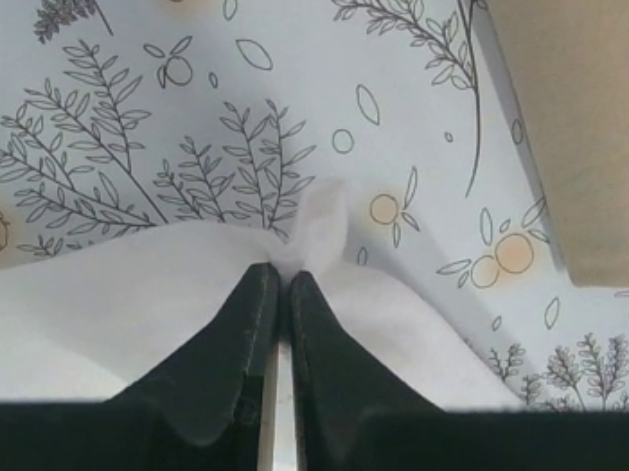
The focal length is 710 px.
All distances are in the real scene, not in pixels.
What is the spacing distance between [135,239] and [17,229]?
2.9 cm

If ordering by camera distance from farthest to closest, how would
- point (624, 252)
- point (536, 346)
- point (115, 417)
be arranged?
point (536, 346) > point (624, 252) > point (115, 417)

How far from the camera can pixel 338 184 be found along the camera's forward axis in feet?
0.607

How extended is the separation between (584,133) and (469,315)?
6.3 centimetres

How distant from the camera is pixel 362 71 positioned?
0.177 m

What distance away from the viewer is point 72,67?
0.161 meters

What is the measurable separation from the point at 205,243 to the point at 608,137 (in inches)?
4.03

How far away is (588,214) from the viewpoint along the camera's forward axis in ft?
0.605

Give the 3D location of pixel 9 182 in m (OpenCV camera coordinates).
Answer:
(-0.074, -0.013, 0.167)

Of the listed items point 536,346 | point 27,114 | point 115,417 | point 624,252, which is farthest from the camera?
point 536,346

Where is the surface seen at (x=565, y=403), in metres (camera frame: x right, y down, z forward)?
(0.078, 0.052, 0.224)

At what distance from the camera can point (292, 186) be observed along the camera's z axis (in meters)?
0.182

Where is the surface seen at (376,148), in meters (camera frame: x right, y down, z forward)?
(0.016, -0.023, 0.184)

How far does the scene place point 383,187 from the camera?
0.188 m

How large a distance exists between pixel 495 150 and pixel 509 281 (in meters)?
0.039

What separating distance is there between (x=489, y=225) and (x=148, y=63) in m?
0.102

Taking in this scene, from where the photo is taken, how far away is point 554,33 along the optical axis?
16.0 cm

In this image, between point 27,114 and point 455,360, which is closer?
point 27,114

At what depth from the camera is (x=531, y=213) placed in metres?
0.200

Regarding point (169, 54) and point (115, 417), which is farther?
point (169, 54)

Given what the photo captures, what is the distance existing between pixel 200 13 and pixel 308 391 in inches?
4.30

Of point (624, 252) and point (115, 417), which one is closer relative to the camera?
point (115, 417)

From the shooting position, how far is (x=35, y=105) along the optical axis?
0.162m
